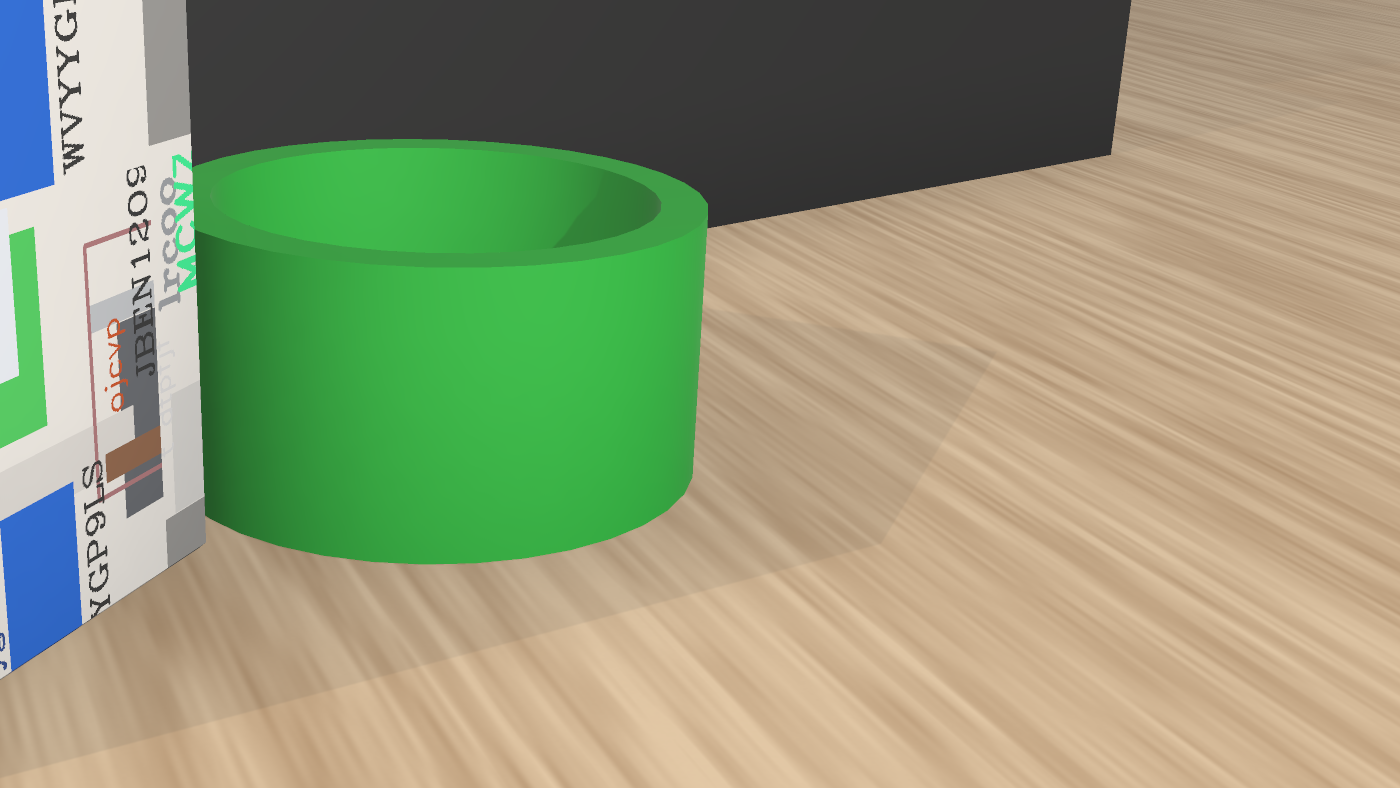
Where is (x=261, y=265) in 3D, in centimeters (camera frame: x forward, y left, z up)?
(27.2, 6.6, 1.9)

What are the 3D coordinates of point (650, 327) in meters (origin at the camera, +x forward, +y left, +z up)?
(0.289, 0.008, 0.011)

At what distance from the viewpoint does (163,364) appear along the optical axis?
265 millimetres

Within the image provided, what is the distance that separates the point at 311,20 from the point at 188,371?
0.142 metres

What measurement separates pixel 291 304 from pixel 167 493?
0.034 meters

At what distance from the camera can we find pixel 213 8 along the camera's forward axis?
374mm

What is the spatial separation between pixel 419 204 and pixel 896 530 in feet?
0.373

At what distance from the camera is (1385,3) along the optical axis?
1.132 meters

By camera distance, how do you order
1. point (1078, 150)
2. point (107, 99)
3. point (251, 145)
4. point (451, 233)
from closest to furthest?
point (107, 99)
point (451, 233)
point (251, 145)
point (1078, 150)

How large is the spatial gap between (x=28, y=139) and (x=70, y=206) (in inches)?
0.50

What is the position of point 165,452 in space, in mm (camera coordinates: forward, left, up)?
(269, 79, -9)

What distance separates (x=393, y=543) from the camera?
0.281 metres

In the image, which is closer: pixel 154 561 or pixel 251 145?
pixel 154 561

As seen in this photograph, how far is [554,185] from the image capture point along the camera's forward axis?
343 millimetres

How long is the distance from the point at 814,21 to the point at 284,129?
0.169 meters

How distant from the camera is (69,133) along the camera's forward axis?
23.6 centimetres

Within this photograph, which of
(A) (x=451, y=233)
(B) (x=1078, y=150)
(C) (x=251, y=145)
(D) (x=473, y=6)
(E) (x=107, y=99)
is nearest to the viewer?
(E) (x=107, y=99)

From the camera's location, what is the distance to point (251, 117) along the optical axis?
38.7 cm

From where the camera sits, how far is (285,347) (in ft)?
0.899

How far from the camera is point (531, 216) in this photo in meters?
0.347

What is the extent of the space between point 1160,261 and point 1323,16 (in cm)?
63.4

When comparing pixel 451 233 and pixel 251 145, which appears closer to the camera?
pixel 451 233

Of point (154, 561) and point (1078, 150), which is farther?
point (1078, 150)
